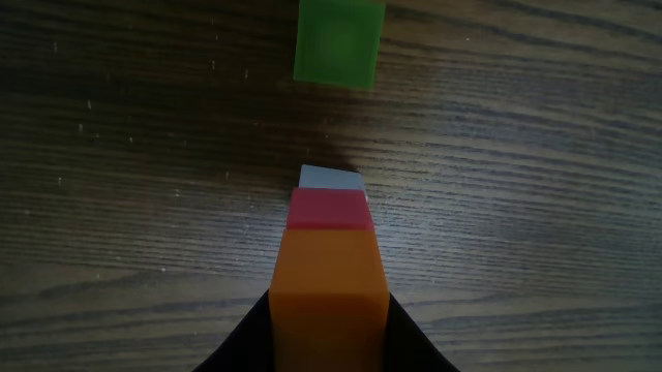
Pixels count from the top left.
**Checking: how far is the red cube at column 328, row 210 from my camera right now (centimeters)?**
10.7 centimetres

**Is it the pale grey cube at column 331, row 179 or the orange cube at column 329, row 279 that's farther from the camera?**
the pale grey cube

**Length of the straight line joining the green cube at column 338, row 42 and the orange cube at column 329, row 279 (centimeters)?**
7.0 centimetres

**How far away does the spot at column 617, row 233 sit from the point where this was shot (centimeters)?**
15.8 centimetres

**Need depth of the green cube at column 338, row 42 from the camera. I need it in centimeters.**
10.3 centimetres

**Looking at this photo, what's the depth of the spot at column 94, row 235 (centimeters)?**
15.4 centimetres

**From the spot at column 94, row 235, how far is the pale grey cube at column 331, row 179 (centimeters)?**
11.3 centimetres

